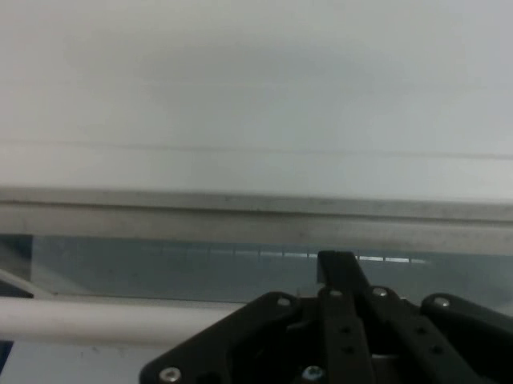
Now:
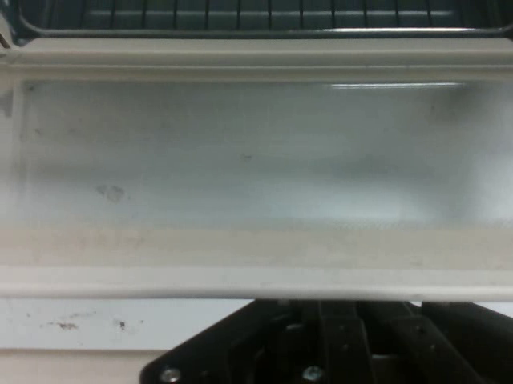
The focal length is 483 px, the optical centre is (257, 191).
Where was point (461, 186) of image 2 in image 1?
out of view
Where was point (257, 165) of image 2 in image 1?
out of view
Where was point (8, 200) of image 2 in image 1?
out of view
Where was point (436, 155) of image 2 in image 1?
out of view
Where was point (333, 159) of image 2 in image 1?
out of view
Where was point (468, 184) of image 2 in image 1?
out of view
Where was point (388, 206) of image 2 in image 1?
out of view
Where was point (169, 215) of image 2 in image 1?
out of view
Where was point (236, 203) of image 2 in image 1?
out of view
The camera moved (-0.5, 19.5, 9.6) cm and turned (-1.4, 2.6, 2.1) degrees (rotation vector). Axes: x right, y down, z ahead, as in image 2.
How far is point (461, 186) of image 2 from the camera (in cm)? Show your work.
In image 1: out of view, so can't triangulate
Depth ~ 34.3 cm
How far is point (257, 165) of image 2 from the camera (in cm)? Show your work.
In image 1: out of view, so can't triangulate
Depth ~ 35.3 cm
